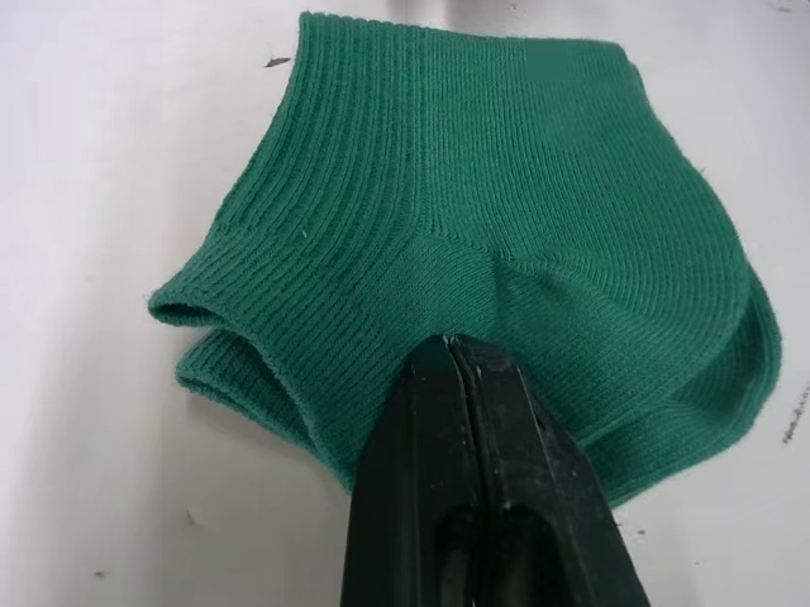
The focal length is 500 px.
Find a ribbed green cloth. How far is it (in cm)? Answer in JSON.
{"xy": [494, 190], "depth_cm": 10.7}
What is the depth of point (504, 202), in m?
0.106
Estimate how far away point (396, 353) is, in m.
0.087
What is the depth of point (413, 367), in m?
0.078
